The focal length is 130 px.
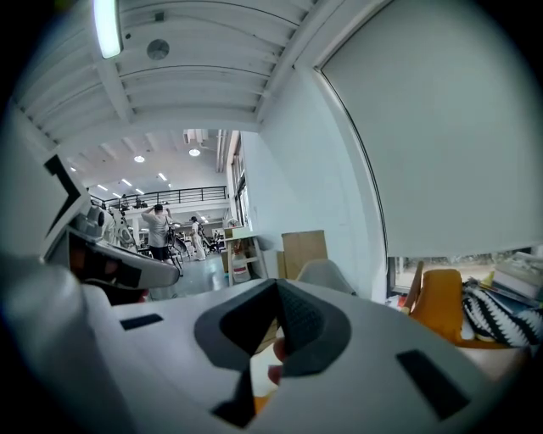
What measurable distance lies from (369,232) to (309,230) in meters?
0.508

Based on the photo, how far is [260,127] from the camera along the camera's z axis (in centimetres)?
171.8

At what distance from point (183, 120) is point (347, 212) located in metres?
2.081

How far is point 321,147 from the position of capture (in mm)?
815

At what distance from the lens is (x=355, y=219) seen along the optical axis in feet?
2.214

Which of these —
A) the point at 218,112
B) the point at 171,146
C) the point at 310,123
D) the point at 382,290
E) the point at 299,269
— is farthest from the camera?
the point at 171,146

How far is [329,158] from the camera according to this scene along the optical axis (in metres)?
0.776

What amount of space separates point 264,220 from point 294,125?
54.56 inches

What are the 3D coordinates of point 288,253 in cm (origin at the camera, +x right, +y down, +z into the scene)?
(13.9, 36.7, 133.8)

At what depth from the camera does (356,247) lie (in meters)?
0.678

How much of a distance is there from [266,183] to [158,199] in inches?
226.15

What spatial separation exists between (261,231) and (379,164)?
6.195 ft

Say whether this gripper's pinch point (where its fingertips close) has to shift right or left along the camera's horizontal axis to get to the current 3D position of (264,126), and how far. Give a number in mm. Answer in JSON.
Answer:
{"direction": "left", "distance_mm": 160}

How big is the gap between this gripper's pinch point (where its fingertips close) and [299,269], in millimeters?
1213

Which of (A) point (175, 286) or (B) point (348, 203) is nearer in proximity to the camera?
(B) point (348, 203)

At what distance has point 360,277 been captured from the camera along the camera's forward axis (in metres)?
0.659

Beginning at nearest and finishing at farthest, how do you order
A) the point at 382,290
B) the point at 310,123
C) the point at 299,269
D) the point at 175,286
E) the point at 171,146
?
the point at 382,290 < the point at 310,123 < the point at 299,269 < the point at 175,286 < the point at 171,146

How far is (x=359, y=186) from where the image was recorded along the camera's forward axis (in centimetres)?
63.4

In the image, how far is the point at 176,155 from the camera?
4456 mm

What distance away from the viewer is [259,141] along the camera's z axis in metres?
1.840

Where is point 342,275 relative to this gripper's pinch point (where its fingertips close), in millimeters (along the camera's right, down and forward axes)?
(461, 333, 674)

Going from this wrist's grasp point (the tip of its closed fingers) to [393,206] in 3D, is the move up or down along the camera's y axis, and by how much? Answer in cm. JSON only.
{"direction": "up", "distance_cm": 12.8}

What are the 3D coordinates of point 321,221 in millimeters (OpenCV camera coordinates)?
(343, 22, 924)

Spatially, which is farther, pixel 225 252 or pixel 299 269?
pixel 225 252

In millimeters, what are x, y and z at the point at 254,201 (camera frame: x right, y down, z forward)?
(-414, -331, 2408)

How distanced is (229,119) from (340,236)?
1.964 metres

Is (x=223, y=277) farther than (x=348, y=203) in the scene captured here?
Yes
